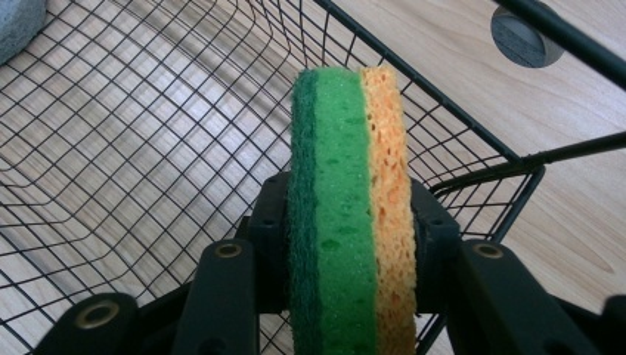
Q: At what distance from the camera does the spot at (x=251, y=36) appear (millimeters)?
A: 184 millimeters
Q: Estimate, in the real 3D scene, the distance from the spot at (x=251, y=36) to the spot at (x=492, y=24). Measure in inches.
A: 5.9 inches
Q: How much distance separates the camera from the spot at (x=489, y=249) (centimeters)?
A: 7.2 centimeters
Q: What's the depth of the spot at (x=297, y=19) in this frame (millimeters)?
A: 188 millimeters
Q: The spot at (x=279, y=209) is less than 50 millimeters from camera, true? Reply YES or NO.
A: NO
